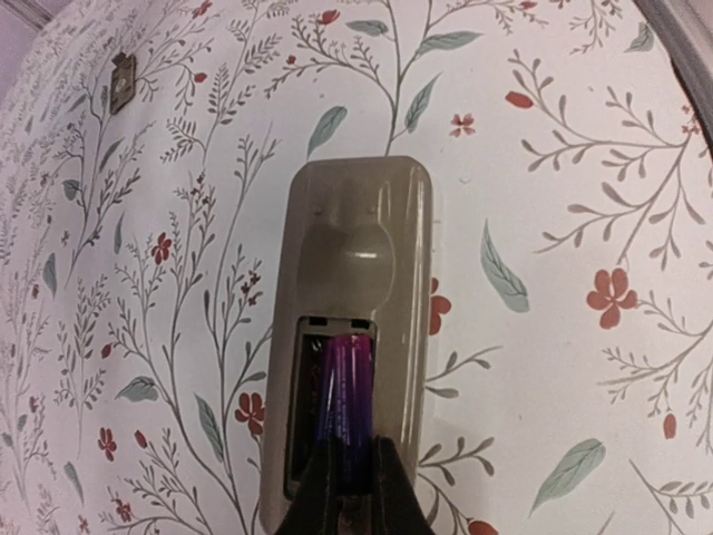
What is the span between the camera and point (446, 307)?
0.119m

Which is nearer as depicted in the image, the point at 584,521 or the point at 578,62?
the point at 584,521

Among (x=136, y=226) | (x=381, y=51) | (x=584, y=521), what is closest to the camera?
(x=584, y=521)

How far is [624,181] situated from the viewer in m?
0.108

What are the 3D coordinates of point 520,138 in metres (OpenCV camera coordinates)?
(0.061, -0.045, 0.124)

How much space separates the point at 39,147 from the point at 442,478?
1.270 feet

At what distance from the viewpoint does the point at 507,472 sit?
100 millimetres

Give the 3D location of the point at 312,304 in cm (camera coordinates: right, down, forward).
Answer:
(-1.2, 1.2, 11.1)

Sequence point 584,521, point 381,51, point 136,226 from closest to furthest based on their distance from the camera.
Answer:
1. point 584,521
2. point 381,51
3. point 136,226

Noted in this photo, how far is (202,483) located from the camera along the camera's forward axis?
0.426ft

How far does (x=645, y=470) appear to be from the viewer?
0.084 m

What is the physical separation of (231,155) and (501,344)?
0.137m

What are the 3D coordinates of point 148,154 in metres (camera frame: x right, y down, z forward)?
(-0.114, -0.060, 0.186)

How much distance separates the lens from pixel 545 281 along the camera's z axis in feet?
0.364

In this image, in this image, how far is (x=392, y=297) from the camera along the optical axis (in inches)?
4.12

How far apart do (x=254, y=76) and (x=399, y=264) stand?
13.2 centimetres

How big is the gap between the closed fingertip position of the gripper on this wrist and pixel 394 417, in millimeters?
15

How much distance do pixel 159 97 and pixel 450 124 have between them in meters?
0.174

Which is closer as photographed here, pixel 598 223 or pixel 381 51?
pixel 598 223

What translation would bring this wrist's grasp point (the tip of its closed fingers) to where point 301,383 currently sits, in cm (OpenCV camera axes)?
(-1.5, -1.7, 1.1)

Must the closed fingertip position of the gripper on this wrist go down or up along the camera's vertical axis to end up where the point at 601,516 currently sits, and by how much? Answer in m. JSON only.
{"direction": "down", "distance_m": 0.030}

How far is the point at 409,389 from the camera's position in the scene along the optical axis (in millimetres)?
100

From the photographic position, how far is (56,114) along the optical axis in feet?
0.847

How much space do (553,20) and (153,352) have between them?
23.4 centimetres

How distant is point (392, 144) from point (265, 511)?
135 mm

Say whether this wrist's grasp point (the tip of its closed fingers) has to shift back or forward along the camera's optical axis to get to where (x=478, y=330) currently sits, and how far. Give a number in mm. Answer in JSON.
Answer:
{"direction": "forward", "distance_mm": 20}
